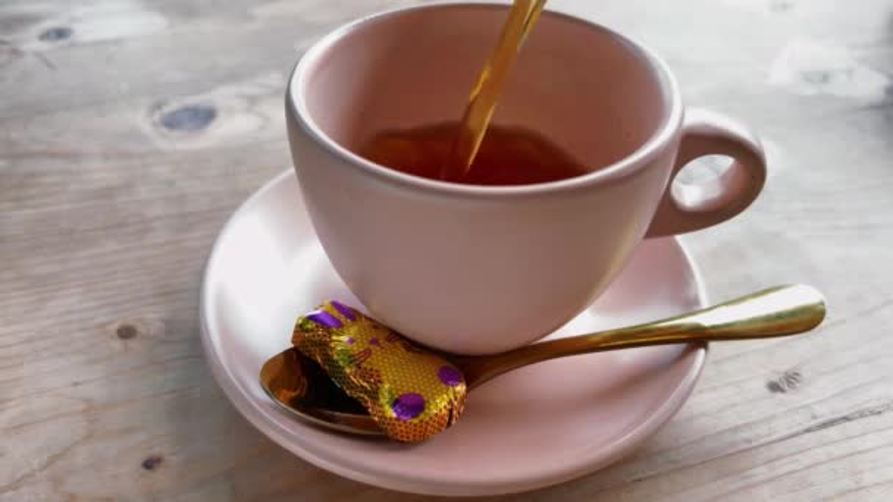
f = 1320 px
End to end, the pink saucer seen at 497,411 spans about 123 millimetres.
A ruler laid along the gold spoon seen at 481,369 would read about 145 millimetres.
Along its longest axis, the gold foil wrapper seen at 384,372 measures 45 millimetres.
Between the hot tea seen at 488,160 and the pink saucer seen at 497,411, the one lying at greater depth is the hot tea.
